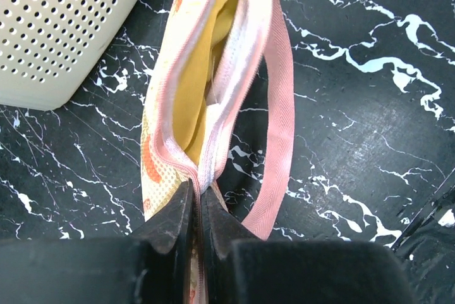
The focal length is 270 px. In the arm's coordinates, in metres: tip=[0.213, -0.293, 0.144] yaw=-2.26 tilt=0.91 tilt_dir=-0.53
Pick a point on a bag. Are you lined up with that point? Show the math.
Bag: pixel (222, 31)
Spot straight below the gripper: (227, 176)
Error right in the image ≈ 0.016 m
Error up in the image ≈ 0.080 m
Image right, in the arm's axes = (cos(yaw), sin(yaw)) = (cos(-2.26), sin(-2.26)) = (-0.636, -0.772)
Image up, in the arm's axes = (-sin(yaw), cos(yaw)) = (0.772, -0.636)
Move = error right * image right + error up * image up = 0.016 * (-0.636, -0.772) + 0.080 * (0.772, -0.636) = (0.052, -0.063) m
New position = tip + move = (0.213, -0.293) + (0.052, -0.063) = (0.265, -0.356) m
Distance to move = sqrt(0.052^2 + (-0.063)^2) = 0.082 m
Lined up (within 0.02 m)? 0.082 >= 0.02, so no
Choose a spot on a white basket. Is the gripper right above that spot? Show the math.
White basket: pixel (22, 47)
Spot straight below the gripper: (227, 176)
Error right in the image ≈ -0.154 m
Error up in the image ≈ 0.107 m
Image right, in the arm's axes = (cos(yaw), sin(yaw)) = (cos(-2.26), sin(-2.26)) = (-0.636, -0.772)
Image up, in the arm's axes = (-sin(yaw), cos(yaw)) = (0.772, -0.636)
Move = error right * image right + error up * image up = -0.154 * (-0.636, -0.772) + 0.107 * (0.772, -0.636) = (0.181, 0.051) m
New position = tip + move = (0.213, -0.293) + (0.181, 0.051) = (0.394, -0.242) m
Distance to move = sqrt(0.181^2 + 0.051^2) = 0.188 m
Lined up (within 0.02 m)? 0.188 >= 0.02, so no
